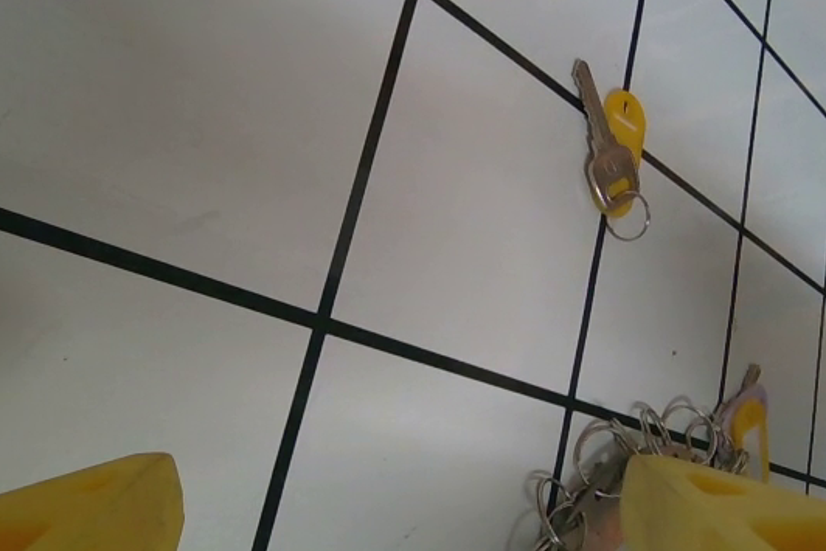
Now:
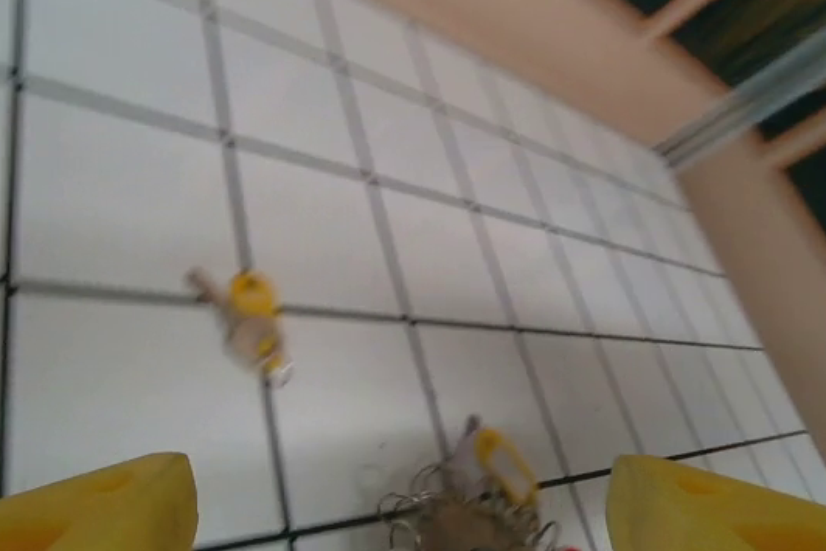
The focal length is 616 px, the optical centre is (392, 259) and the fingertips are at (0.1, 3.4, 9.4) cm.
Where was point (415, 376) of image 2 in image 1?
[728, 296]
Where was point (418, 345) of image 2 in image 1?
[738, 262]
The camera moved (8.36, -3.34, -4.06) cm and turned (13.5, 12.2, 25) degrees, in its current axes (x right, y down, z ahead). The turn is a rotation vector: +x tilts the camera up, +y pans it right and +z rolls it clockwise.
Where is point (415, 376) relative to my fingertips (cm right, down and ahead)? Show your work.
In image 1: (728, 296)
Lens distortion: small
Corrected for the turn = (728, 296) rotated by (-13.5, -12.2, -25) degrees = (596, 321)
Disparity in x = 596 - 415 = 181 px
Pixels from centre = 596 - 392 = 204 px
Depth = (focal length * move right - pixels from centre * move ahead) / disparity = (616 * 8.36 - 204 * (-4.06)) / 181 = (5149.76 - (-828.24)) / 181 = 5978 / 181 = 33.0 cm
Right of the camera = (x - centre x) * depth / focal length = (415 - 392) * 33.0 / 616 = 1.2 cm
Down from the camera = (y - centre y) * depth / focal length = (376 - 259) * 33.0 / 616 = 6.3 cm
Offset = (right, down, depth) - fingertips = (1.2, 6.3, 33.0) - (0.1, 3.4, 9.4) = (1.1, 2.9, 23.6) cm
If I closed now, would that point be between the fingertips? no
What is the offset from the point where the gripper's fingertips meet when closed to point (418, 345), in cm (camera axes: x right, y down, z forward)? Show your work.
In image 1: (738, 262)
Lens distortion: small
Corrected for the turn = (738, 262) rotated by (-13.5, -12.2, -25) degrees = (588, 290)
Disparity in x = 588 - 418 = 170 px
Pixels from centre = 588 - 392 = 196 px
Depth = (focal length * move right - pixels from centre * move ahead) / disparity = (616 * 8.36 - 196 * (-4.06)) / 170 = (5149.76 - (-795.76)) / 170 = 5945.52 / 170 = 35.0 cm
Right of the camera = (x - centre x) * depth / focal length = (418 - 392) * 35.0 / 616 = 1.5 cm
Down from the camera = (y - centre y) * depth / focal length = (345 - 259) * 35.0 / 616 = 4.9 cm
Offset = (right, down, depth) - fingertips = (1.5, 4.9, 35.0) - (0.1, 3.4, 9.4) = (1.4, 1.5, 25.6) cm
If I closed now, would that point be between the fingertips? no
